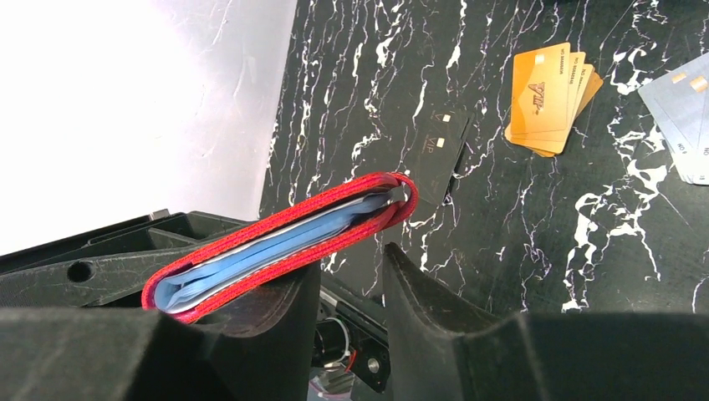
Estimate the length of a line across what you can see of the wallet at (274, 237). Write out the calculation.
Actual size ≈ 1.6 cm
Endpoints: (265, 218), (290, 270)
Size in pixels = sqrt((290 - 265)^2 + (270 - 218)^2) = 58 px
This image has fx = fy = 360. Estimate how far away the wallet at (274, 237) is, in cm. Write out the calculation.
Distance = focal length * actual size / size in pixels = 360 * 1.6 / 58 = 9.9 cm
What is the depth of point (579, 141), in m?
0.35
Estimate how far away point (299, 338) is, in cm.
8.5
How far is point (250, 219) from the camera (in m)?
0.76
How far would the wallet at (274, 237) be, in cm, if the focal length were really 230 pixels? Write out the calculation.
Distance = focal length * actual size / size in pixels = 230 * 1.6 / 58 = 6.3 cm
